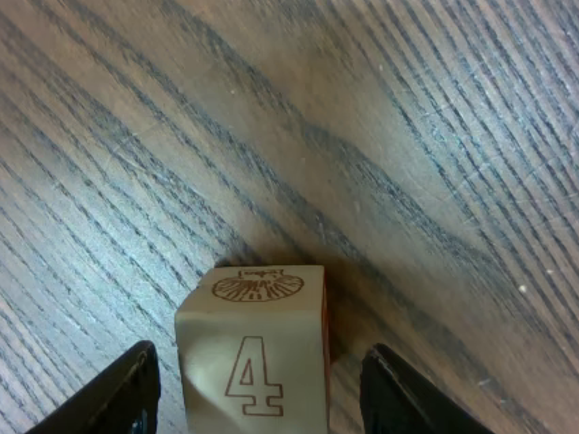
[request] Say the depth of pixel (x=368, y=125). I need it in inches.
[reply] I'd estimate 4.2 in.
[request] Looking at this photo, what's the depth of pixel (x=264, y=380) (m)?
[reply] Approximately 0.089 m.
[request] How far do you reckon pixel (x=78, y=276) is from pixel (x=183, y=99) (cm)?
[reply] Best guess: 5.9 cm.
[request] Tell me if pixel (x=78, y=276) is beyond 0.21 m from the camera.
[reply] No.
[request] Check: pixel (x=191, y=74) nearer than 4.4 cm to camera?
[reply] No.
